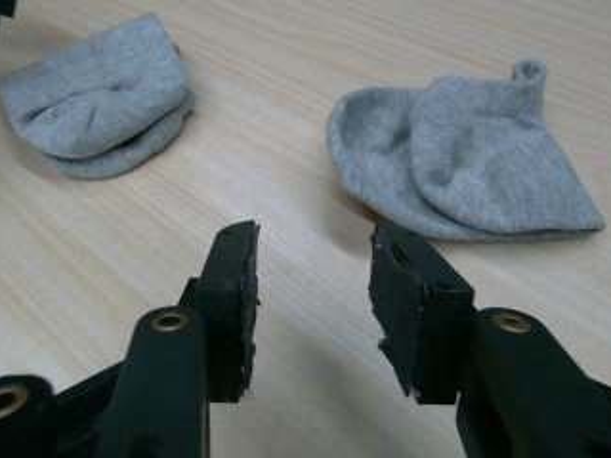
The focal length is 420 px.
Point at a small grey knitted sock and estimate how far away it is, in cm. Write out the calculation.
Location: (88, 98)
Opposite edges: (28, 141), (182, 69)
Apparent size = √((182 − 28)² + (141 − 69)²) = 170 px
Real size ≈ 6.9 cm
Depth = focal length × real size ÷ apparent size = 420 × 6.9 ÷ 170 = 17.0 cm
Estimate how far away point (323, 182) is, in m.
0.168
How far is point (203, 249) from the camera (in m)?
0.154
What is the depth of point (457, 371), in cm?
7.3
